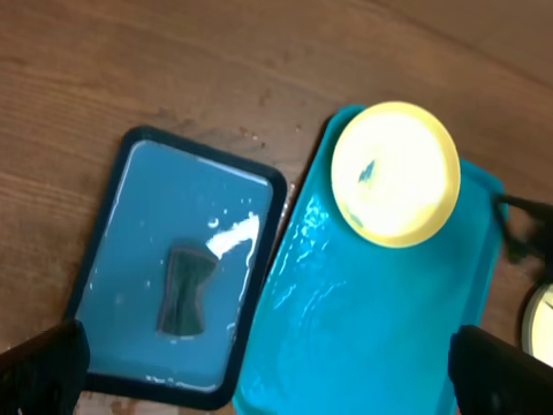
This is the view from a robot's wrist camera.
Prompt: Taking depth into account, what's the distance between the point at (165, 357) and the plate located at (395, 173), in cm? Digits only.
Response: 36.7

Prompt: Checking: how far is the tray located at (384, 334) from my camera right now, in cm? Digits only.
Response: 49.1

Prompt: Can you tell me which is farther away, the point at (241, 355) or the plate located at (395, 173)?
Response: plate located at (395, 173)

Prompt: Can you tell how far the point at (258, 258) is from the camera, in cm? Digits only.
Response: 44.7

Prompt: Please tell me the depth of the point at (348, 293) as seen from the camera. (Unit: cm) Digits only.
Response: 48.1

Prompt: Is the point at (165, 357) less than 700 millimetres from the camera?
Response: Yes

